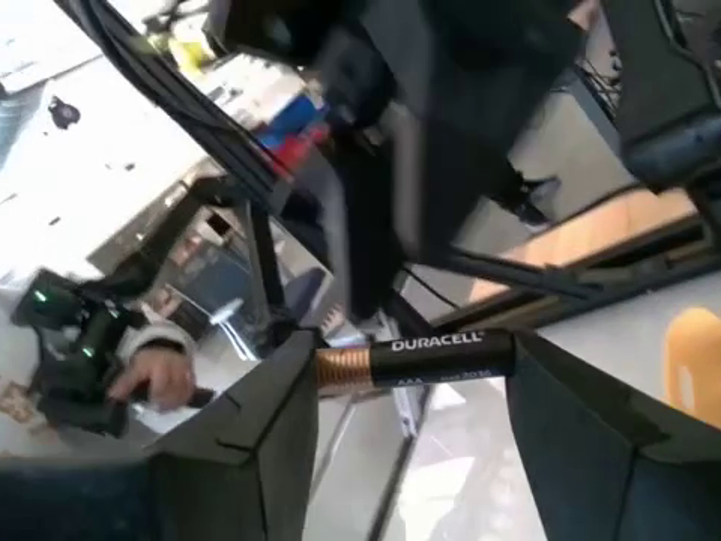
1. Estimate how far from the lens the spot at (317, 51) is. I need it in m.
Close to 0.186 m.
2. Relative to the camera, is the Duracell battery near (406, 361) farther off than the spot at (577, 301)? Reply YES or NO.
NO.
3. Range to the spot at (29, 244)? I need it in m.
About 3.608 m from the camera.
4. Estimate the distance that separates the Duracell battery near (406, 361) and the spot at (317, 51). I need it in m.
They're about 0.133 m apart.
5. What's the camera depth reading for the spot at (487, 325)? I need it in m.
0.593 m or so.
6. Depth reading at the spot at (508, 373)? I need it in m.
Maybe 0.097 m.
7. Can you estimate how far the spot at (487, 325) is from the spot at (233, 341)? I need it in m.
2.580 m
8. Which is nearer to us in this shot, the spot at (233, 341) or the spot at (458, 227)?
The spot at (458, 227) is closest.
